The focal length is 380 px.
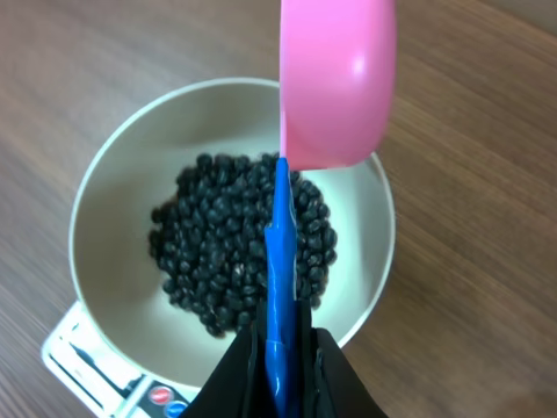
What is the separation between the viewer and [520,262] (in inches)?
10.85

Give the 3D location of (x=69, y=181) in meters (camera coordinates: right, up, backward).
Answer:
(-0.179, 0.023, -0.323)

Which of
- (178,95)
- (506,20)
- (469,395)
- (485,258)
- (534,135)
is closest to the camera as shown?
(178,95)

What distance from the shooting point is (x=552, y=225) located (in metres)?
0.282

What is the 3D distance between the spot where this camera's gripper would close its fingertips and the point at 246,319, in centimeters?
14.0

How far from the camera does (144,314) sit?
22.1 centimetres

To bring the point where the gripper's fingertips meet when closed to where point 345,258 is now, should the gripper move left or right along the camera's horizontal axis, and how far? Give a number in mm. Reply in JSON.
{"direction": "right", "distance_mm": 41}

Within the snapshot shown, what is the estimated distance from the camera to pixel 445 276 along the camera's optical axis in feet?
0.906

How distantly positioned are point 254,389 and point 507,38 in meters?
0.391

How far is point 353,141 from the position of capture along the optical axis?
0.124m

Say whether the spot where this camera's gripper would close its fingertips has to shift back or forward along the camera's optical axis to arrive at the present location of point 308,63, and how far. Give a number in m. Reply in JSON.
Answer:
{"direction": "forward", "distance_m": 0.018}

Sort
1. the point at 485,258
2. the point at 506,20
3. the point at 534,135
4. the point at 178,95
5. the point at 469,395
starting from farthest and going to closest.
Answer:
1. the point at 506,20
2. the point at 534,135
3. the point at 485,258
4. the point at 469,395
5. the point at 178,95

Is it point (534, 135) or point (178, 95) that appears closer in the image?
point (178, 95)

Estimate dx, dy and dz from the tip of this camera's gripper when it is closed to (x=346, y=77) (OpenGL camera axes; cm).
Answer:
(1.9, 7.4, -1.8)

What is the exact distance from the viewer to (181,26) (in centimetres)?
36.9

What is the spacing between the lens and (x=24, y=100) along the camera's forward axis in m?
0.353

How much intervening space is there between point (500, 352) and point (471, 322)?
1.05 inches

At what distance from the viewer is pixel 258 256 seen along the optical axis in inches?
9.06

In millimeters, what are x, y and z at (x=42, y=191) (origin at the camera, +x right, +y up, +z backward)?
(-201, 15, -322)

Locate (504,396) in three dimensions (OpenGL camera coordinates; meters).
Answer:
(0.153, -0.127, -0.249)

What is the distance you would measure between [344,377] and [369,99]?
8.2cm

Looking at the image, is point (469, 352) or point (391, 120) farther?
point (391, 120)

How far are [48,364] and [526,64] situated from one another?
45.2 centimetres

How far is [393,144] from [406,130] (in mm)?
17

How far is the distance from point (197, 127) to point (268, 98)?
0.168 feet

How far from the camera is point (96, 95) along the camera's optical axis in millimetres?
350

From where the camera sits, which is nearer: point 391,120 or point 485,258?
point 485,258
